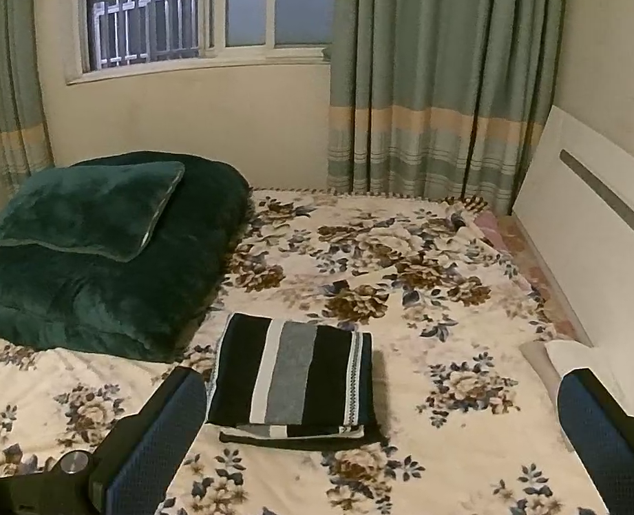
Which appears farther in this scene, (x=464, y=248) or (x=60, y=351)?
(x=464, y=248)

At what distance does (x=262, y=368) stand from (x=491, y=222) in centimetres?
98.3

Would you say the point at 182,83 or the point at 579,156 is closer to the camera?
the point at 579,156

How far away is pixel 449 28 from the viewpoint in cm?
122.6

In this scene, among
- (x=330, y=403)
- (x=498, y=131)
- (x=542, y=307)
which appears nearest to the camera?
(x=330, y=403)

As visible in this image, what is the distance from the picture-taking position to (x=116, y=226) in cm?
97.1

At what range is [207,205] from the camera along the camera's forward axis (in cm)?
114.8

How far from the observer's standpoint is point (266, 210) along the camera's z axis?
4.577 ft

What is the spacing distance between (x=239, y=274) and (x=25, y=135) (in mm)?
1398

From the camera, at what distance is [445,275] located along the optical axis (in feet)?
3.534

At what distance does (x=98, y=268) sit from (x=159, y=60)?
1.170 meters

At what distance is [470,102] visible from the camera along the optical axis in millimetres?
1336

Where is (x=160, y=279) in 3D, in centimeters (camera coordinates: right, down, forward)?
(-35.4, 4.9, 90.9)

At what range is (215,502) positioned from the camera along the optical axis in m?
0.589

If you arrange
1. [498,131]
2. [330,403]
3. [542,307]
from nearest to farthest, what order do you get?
[330,403] < [542,307] < [498,131]

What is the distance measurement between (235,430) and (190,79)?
1348 mm

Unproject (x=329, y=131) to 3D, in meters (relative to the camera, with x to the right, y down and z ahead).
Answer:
(0.038, -0.457, 1.489)

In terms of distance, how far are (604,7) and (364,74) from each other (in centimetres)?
82.4

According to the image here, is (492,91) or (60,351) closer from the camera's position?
(60,351)

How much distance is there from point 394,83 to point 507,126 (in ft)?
1.428

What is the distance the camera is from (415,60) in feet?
4.275

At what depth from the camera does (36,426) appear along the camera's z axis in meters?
0.687

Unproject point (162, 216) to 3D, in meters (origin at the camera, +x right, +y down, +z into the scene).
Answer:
(-0.408, -0.104, 1.053)
